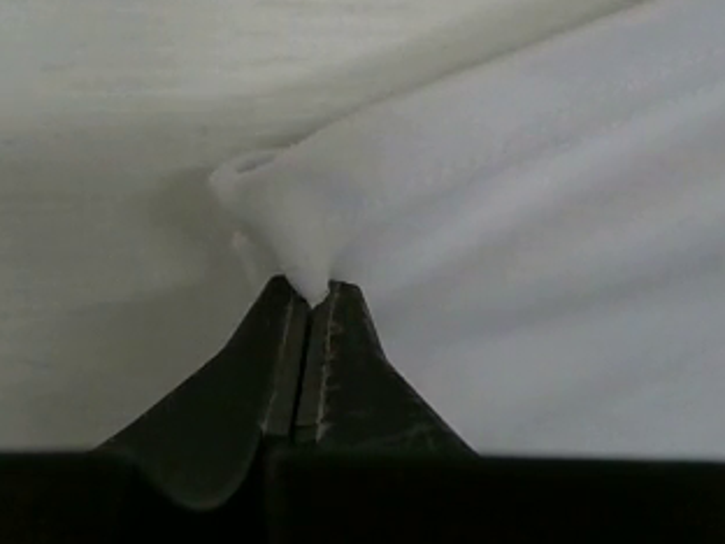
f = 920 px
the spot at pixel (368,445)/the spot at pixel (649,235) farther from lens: The spot at pixel (649,235)
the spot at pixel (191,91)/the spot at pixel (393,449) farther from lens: The spot at pixel (191,91)
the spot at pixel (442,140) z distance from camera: 6.6 inches
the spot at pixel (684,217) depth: 7.2 inches
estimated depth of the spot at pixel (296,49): 6.4 inches
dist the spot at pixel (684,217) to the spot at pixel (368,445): 4.8 inches
